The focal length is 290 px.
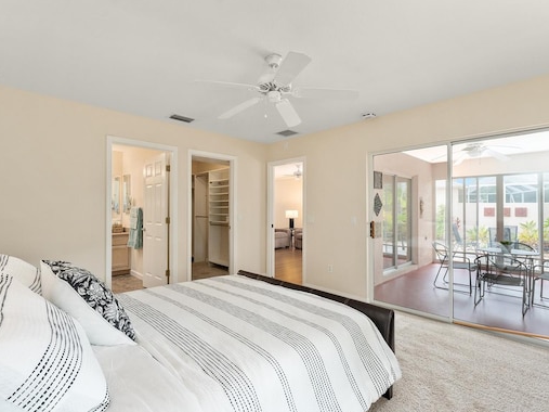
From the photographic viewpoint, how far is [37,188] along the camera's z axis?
3.03 meters

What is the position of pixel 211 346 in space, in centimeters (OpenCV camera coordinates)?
(-31, 69, 141)

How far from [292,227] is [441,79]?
7793mm

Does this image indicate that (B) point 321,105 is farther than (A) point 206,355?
Yes

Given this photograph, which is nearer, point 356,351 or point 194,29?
point 356,351

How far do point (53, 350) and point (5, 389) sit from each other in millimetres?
145

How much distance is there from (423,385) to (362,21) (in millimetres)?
2590

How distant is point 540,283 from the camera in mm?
2990

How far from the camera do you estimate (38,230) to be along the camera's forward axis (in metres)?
3.02

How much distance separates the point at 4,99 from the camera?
2846mm

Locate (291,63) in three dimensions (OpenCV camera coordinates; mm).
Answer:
(110, -930, 1902)

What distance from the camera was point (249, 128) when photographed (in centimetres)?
443

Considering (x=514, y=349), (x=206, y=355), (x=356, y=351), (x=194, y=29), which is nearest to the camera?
(x=206, y=355)

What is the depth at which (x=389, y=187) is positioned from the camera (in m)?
4.11

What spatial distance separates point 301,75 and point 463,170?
85.3 inches

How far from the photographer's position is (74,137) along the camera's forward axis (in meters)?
3.28

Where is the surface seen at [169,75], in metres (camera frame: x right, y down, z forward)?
(-0.99, -1.23, 2.70)

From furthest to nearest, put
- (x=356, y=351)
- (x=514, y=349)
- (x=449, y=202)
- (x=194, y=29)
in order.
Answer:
(x=449, y=202) → (x=514, y=349) → (x=194, y=29) → (x=356, y=351)

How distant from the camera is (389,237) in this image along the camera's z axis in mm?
4122

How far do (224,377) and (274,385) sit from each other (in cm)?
24

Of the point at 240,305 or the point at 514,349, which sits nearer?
the point at 240,305

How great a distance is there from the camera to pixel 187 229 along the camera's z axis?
4.30 m

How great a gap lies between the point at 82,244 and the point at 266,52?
294 cm
